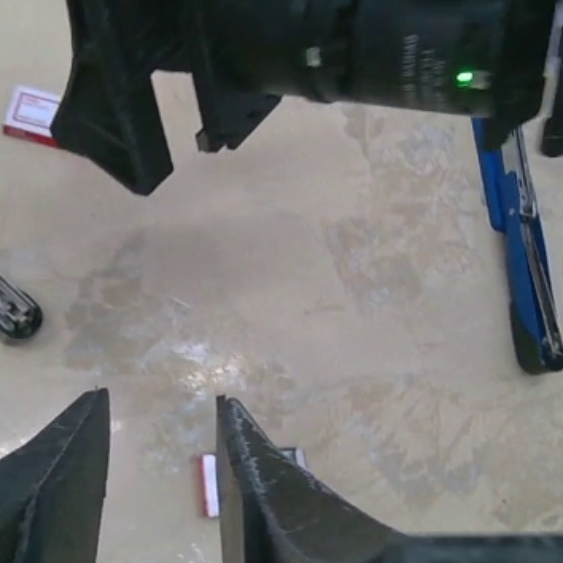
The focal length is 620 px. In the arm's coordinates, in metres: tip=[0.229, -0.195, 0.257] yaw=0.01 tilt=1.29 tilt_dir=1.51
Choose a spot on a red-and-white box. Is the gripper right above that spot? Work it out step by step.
Red-and-white box: pixel (32, 110)
Spot straight below the gripper: (75, 520)
Error right in the image: about -0.055 m
Error up in the image: about 0.281 m
Image right, in the arm's axes = (cos(yaw), sin(yaw)) = (cos(0.01), sin(0.01)) = (1.000, 0.010)
Image up, in the arm's axes = (-sin(yaw), cos(yaw)) = (-0.010, 1.000)
Move = error right * image right + error up * image up = -0.055 * (1.000, 0.010) + 0.281 * (-0.010, 1.000) = (-0.058, 0.280) m
Target = tip + move = (0.229, -0.195) + (-0.058, 0.280) = (0.171, 0.085) m
Distance to move = sqrt((-0.058)^2 + 0.280^2) = 0.286 m
Lined up (within 0.02 m)? 0.286 >= 0.02, so no
